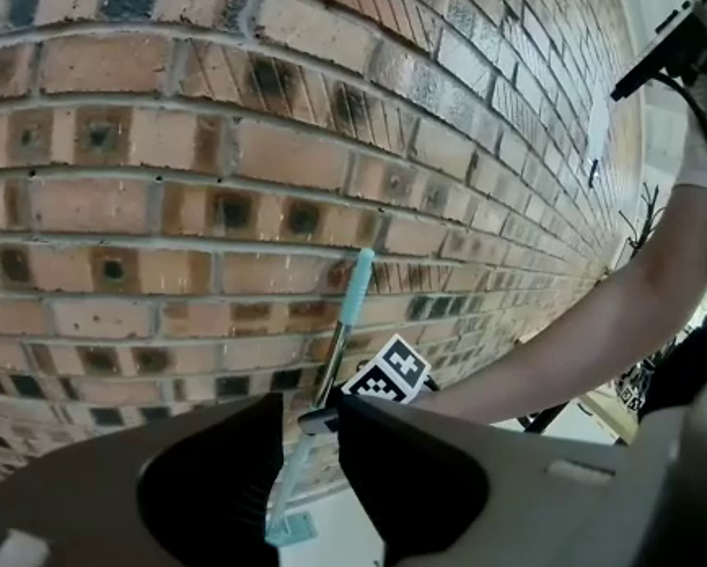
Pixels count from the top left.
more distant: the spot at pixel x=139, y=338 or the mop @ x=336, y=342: the mop @ x=336, y=342
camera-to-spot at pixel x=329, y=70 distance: 0.182 m
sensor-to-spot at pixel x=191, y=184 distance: 0.171 m
